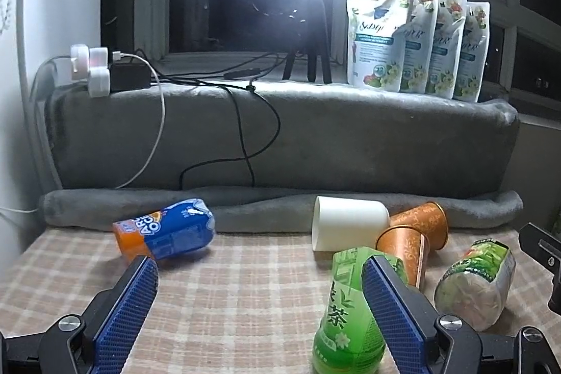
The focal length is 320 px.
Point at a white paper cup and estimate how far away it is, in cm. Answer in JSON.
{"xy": [343, 223], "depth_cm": 37.8}
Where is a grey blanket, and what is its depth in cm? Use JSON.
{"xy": [241, 209], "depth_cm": 43.9}
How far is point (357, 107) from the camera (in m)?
0.426
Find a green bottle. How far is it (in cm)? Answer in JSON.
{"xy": [349, 345], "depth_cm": 20.9}
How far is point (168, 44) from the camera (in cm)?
110.9
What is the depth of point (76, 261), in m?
0.362
